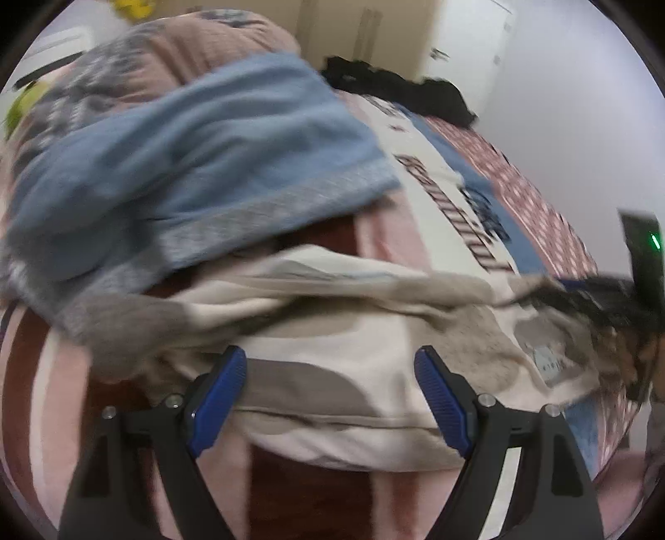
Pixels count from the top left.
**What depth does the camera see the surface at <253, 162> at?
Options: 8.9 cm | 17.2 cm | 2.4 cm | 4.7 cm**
17.2 cm

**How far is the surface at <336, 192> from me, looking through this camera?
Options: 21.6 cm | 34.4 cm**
21.6 cm

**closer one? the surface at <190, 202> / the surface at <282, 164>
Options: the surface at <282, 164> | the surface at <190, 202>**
the surface at <190, 202>

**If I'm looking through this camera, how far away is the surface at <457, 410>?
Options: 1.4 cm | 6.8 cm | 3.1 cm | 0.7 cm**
6.8 cm

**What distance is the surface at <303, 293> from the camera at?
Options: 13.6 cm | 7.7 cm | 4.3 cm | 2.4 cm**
13.6 cm

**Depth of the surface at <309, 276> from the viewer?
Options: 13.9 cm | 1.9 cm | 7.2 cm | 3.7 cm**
13.9 cm

